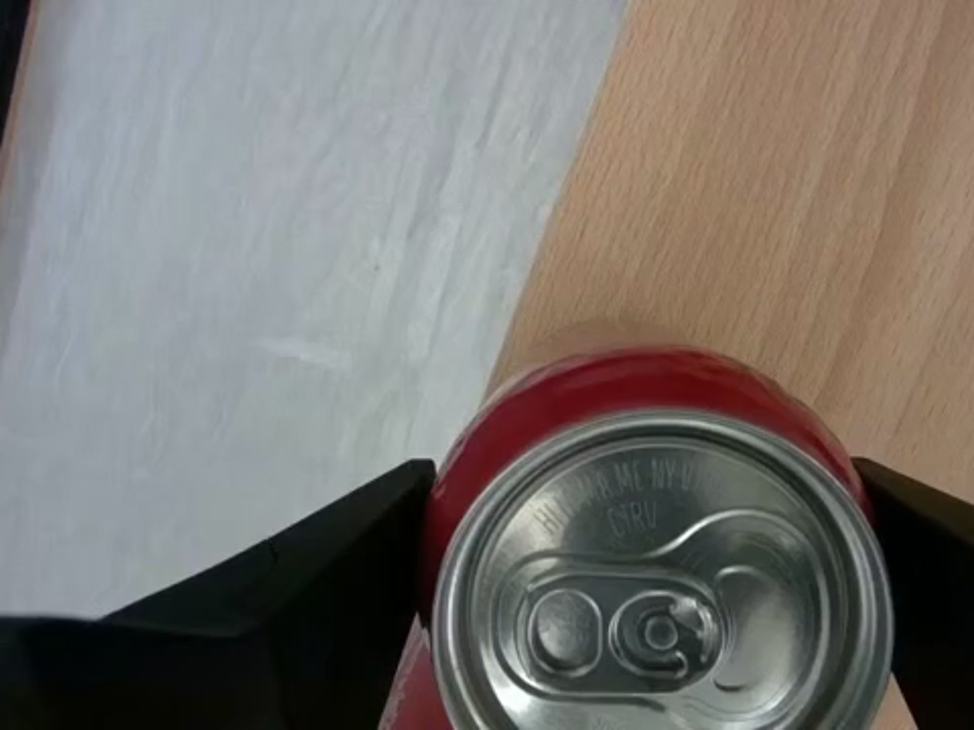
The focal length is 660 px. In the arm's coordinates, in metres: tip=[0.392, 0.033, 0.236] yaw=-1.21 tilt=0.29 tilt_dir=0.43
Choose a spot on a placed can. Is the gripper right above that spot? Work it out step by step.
Placed can: pixel (652, 546)
Going straight down, the gripper lands at: (626, 485)
Error right in the image ≈ 0.001 m
Error up in the image ≈ 0.000 m
Image right, in the arm's axes = (cos(yaw), sin(yaw)) = (cos(-1.21), sin(-1.21)) = (0.353, -0.936)
Image up, in the arm's axes = (-sin(yaw), cos(yaw)) = (0.936, 0.353)
Move = error right × image right + error up × image up = 0.001 × (0.353, -0.936) + 0.000 × (0.936, 0.353) = (0.000, -0.001) m
New position = tip + move = (0.392, 0.033) + (0.000, -0.001) = (0.392, 0.032) m
Distance to move = √(0.000² + (-0.001)²) = 0.001 m
Lined up (within 0.02 m)? 0.001 < 0.02, so yes
